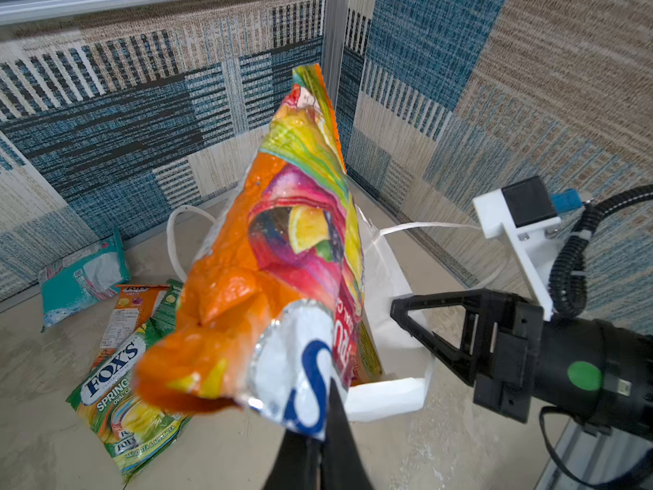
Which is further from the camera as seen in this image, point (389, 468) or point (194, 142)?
point (194, 142)

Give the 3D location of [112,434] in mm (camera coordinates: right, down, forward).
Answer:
(-286, 237, 363)

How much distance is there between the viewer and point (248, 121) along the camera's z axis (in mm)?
596

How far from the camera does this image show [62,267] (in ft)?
1.532

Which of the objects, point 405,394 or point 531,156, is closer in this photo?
point 405,394

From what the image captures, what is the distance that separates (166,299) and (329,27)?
59.2 cm

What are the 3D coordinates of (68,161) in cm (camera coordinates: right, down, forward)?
(-40.8, -12.4, 41.9)

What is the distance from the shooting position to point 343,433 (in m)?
0.071

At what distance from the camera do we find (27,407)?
1.285 ft

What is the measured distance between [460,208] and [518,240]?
0.377 metres

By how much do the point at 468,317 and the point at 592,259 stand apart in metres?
0.337

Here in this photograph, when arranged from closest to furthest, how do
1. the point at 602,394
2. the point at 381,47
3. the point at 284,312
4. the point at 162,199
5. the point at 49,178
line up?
the point at 284,312
the point at 602,394
the point at 49,178
the point at 381,47
the point at 162,199

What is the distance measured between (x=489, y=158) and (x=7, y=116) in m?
0.704

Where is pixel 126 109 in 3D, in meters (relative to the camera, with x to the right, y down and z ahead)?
(-0.321, -0.204, 0.426)

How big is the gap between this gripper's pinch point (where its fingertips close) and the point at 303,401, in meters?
0.035

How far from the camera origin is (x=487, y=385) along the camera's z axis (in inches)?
7.28

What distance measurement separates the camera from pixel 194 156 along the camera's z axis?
0.560m

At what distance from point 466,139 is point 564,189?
161mm

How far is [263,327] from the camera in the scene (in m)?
0.067

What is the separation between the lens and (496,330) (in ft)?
0.636

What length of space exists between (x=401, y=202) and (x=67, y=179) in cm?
65.4

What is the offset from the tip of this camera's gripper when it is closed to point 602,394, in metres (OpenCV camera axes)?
(0.169, 0.037, 0.076)

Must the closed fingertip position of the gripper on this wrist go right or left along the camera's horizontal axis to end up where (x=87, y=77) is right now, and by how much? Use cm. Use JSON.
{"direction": "left", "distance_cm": 33.3}

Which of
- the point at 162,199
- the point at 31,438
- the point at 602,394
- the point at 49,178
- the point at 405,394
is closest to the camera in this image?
the point at 602,394

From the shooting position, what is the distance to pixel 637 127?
1.064 ft

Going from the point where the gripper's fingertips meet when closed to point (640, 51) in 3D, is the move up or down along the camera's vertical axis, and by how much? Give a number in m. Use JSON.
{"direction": "up", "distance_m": 0.242}
